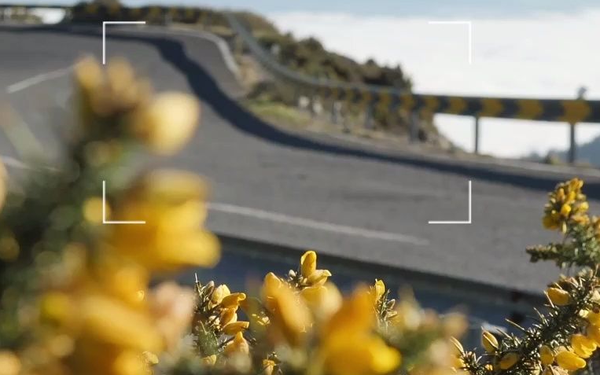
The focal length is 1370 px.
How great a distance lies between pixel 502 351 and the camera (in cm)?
283

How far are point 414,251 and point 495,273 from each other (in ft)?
3.98

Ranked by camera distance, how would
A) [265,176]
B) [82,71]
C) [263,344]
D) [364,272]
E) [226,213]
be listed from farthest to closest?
1. [265,176]
2. [226,213]
3. [364,272]
4. [263,344]
5. [82,71]

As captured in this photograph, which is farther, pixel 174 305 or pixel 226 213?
pixel 226 213

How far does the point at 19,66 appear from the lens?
111 ft

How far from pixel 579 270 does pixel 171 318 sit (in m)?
3.59

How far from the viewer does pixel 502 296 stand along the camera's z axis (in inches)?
212

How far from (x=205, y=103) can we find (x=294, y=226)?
12.7m

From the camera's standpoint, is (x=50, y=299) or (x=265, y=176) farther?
(x=265, y=176)

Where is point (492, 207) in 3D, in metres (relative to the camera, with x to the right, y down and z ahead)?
(1.86, 0.19, 13.28)

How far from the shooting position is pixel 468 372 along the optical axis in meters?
2.90

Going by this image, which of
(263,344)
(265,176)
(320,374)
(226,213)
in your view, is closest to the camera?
(320,374)

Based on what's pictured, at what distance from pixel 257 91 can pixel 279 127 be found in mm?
5313

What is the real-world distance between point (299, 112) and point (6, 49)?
18.7m

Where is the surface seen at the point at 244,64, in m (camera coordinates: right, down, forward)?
(-1.31, -2.92, 32.48)

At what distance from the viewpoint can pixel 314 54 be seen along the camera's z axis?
3342 cm

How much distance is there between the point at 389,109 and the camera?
72.4 ft

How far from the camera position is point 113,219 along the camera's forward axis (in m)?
1.09

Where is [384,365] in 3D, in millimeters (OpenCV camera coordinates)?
(70, 148, 1155)

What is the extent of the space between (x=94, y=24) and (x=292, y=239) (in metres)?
39.6

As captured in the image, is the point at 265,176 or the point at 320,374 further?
the point at 265,176

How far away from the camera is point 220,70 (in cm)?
3064

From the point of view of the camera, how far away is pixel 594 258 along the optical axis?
420 centimetres
